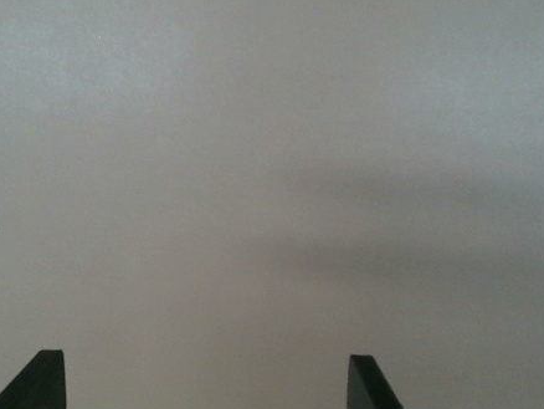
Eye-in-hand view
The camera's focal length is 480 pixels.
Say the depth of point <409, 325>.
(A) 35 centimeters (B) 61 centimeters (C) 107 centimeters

B

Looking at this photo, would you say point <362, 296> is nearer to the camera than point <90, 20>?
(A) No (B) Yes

A

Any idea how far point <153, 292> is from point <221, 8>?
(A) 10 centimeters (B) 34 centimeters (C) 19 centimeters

B

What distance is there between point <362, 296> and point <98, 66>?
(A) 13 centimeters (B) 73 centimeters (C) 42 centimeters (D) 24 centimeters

C

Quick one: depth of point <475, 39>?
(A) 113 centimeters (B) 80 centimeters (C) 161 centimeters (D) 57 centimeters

D

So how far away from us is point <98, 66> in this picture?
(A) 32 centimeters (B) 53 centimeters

B

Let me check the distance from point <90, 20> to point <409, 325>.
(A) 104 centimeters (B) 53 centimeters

B

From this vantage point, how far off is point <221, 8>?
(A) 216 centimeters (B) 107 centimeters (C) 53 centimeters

C

